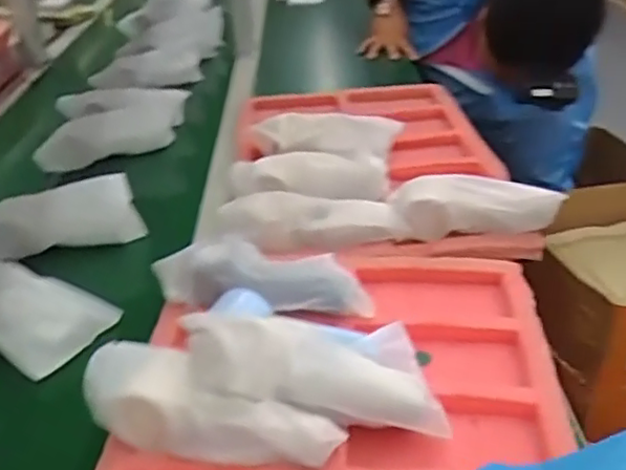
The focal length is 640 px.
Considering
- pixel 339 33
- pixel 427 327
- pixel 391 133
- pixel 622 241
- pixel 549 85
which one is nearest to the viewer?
pixel 427 327

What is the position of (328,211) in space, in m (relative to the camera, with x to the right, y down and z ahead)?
(0.016, -0.025, 0.683)

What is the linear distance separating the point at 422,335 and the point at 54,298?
34.2 cm

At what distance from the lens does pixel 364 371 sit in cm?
46.9

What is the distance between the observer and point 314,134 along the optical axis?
82.6 cm

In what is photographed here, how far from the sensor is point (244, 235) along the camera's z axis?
67.5cm

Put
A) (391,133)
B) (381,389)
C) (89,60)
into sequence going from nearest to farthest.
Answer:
(381,389)
(391,133)
(89,60)

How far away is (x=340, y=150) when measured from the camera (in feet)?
2.748

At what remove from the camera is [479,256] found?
664 millimetres

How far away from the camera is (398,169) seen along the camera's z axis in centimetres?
81.5

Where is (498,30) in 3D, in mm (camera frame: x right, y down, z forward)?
(337, -371, 1184)

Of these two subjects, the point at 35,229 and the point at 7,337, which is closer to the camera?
the point at 7,337

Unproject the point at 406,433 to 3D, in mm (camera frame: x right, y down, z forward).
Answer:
(67, 142, 464)

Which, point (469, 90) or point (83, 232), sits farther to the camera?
point (469, 90)

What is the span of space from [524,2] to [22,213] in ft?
2.889

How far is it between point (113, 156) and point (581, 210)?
2.762ft

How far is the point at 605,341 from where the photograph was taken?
3.236 ft

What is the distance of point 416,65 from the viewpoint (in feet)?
4.082

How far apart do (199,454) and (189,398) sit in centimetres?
4.0

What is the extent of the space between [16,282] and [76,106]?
46.0 cm

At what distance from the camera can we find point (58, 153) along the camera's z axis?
880mm

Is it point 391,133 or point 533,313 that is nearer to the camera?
point 533,313

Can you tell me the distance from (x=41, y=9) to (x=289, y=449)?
56.52 inches
